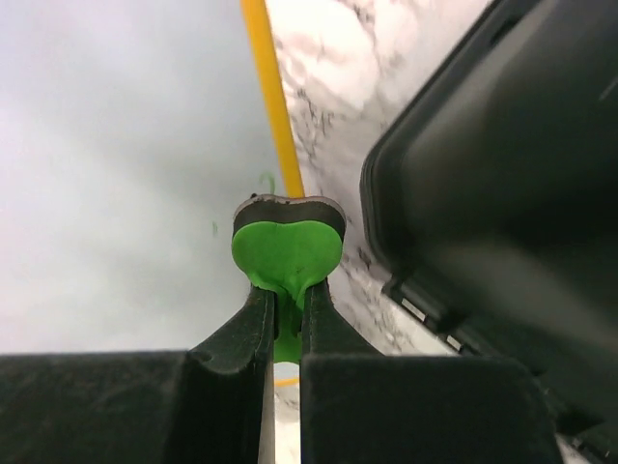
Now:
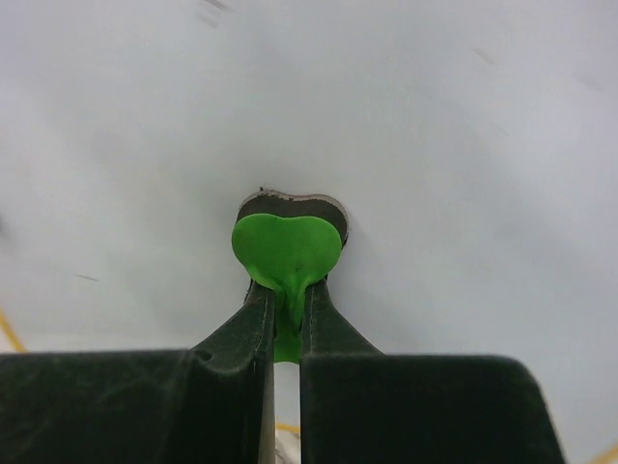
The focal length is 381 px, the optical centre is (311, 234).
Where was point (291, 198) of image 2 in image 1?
moved
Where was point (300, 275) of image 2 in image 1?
moved
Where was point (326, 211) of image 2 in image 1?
moved
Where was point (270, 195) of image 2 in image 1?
moved
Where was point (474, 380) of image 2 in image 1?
on the gripper
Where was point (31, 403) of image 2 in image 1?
on the gripper
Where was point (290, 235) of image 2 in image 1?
moved
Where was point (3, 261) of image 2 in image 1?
out of view
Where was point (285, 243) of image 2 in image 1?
moved
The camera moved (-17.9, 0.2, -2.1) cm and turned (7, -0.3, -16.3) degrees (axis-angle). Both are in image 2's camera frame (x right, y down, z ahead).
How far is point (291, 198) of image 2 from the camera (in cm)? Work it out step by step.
Match in image 1: it moved, so can't triangulate
Depth by eye: about 12.3 cm
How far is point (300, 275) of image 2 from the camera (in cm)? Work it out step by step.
Match in image 1: it moved, so can't triangulate
Depth by eye: about 11.9 cm
